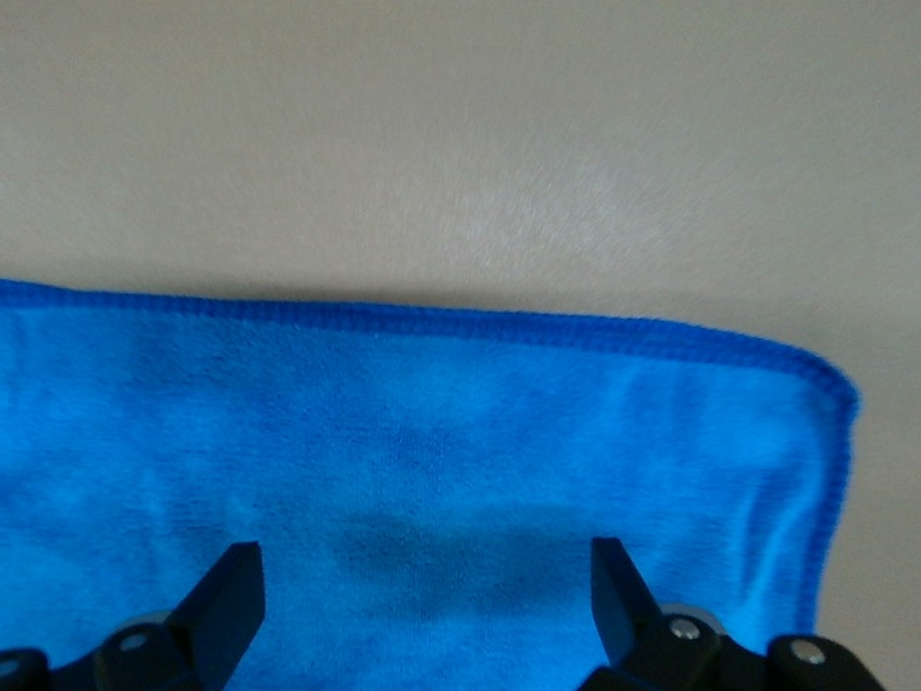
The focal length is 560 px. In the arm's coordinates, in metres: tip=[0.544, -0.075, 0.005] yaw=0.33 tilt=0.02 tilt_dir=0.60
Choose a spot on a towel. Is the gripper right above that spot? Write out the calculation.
Towel: pixel (423, 464)
Spot straight below the gripper: (427, 547)
Error right in the image ≈ -0.001 m
Error up in the image ≈ 0.026 m
Image right, in the arm's axes = (cos(yaw), sin(yaw)) = (cos(0.33), sin(0.33)) = (0.946, 0.324)
Image up, in the arm's axes = (-sin(yaw), cos(yaw)) = (-0.324, 0.946)
Move = error right · image right + error up · image up = -0.001 · (0.946, 0.324) + 0.026 · (-0.324, 0.946) = (-0.009, 0.024) m
New position = tip + move = (0.544, -0.075) + (-0.009, 0.024) = (0.535, -0.051) m
Distance to move = √((-0.009)² + 0.024²) = 0.026 m
Lined up (within 0.02 m)? 0.026 ≥ 0.02, so no
